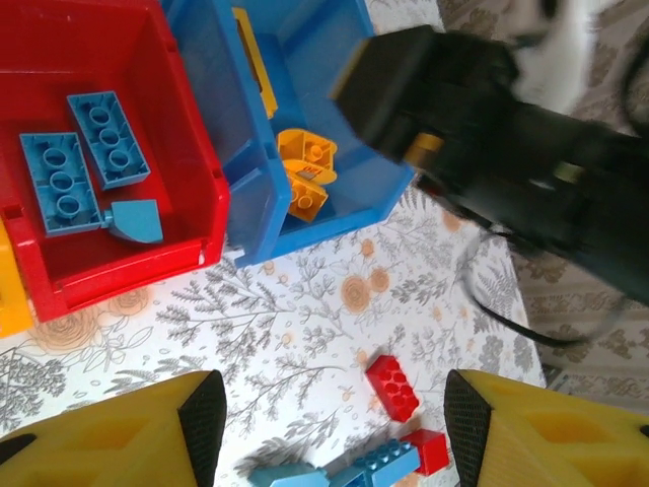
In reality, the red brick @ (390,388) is 35 millimetres wide.
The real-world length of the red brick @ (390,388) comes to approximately 73 millimetres.
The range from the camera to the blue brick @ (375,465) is 360 millimetres.
